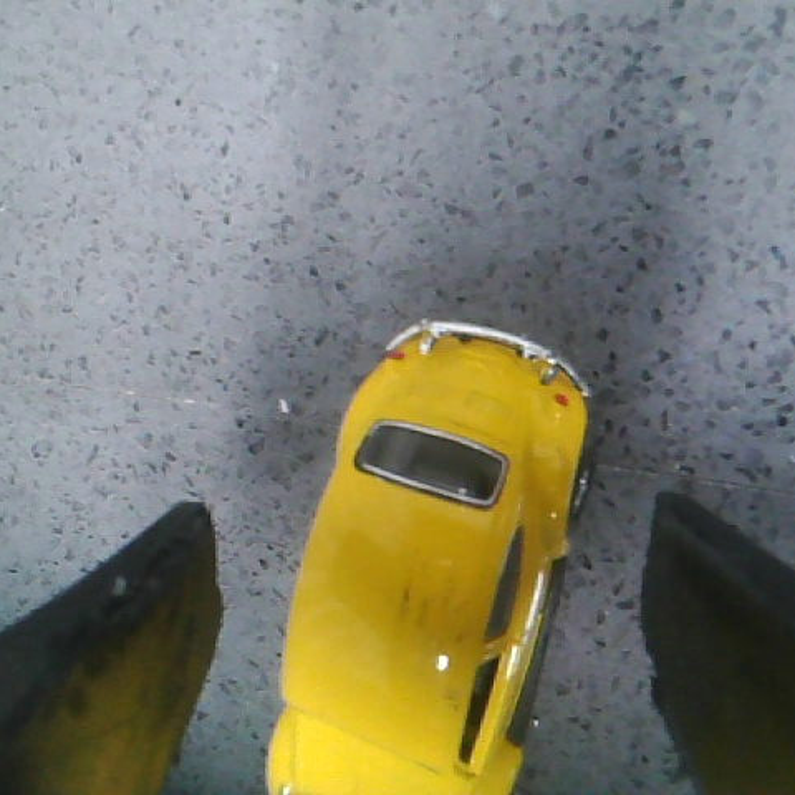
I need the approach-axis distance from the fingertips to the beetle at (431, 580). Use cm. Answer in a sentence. Only counting the approach direction, the beetle at (431, 580) is forward of the fingertip plane by 0.9 cm.
